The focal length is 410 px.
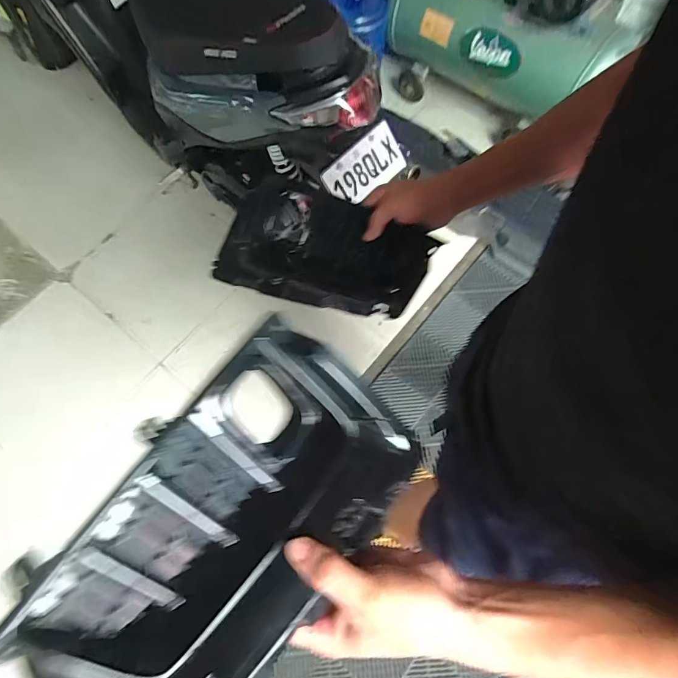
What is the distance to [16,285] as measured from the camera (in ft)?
5.28

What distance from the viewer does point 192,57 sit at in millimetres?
942

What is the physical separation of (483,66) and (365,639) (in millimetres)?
1828

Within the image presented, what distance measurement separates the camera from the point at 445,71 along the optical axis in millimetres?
1653

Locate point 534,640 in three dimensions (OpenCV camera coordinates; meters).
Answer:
(0.129, 0.201, 0.270)

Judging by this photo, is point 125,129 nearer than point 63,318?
No

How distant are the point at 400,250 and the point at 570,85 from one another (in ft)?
4.74

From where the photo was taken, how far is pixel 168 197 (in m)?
1.76

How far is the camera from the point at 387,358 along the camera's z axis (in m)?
1.47

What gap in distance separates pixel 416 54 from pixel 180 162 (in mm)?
1158

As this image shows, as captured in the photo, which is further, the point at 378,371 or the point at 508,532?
the point at 378,371

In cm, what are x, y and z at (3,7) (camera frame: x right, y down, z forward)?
(-153.7, -151.3, 189.4)

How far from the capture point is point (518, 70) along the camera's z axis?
1.52 m

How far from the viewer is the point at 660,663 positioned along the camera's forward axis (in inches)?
10.52

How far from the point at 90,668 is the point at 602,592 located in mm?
348

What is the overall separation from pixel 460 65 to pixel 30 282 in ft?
6.17

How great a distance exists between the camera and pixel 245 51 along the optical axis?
2.818 feet

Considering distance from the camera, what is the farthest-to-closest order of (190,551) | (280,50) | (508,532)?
(280,50) → (508,532) → (190,551)

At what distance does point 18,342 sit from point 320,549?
1.79m

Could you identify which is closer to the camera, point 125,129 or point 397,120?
point 397,120

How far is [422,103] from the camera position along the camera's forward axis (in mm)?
1860

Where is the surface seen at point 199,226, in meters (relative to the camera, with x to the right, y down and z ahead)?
(-0.616, -0.491, 1.810)

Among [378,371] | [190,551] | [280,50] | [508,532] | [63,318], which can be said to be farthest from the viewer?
[63,318]
